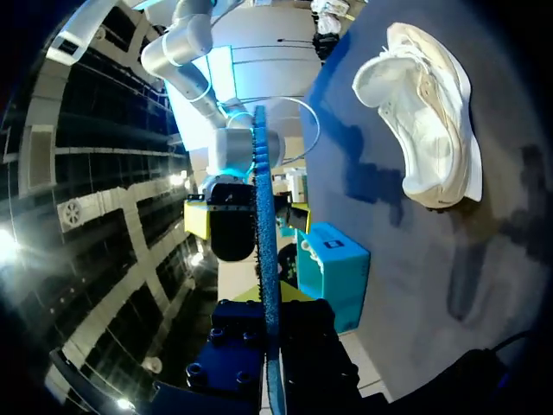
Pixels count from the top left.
> Is the camera more than 5 feet away from the spot at 325,229? Write 1 for yes and 0 for no.
0
> Work out whether the spot at 319,105 or the spot at 249,285 is the more distant one.
spot at 249,285
> Could you work out the distance between the spot at 301,182 and the spot at 325,229? Measure in feet. Just the number.
4.5
> What is the depth separation between the spot at 343,226 and the spot at 158,181, the farther of the two? Measure in feet. Just the number.
12.8
> What distance is the spot at 272,83 from the camera at? Measure in feet. Just the number.
6.1
> Camera distance of the spot at 301,182? Measure in feet. Just the number.
6.6
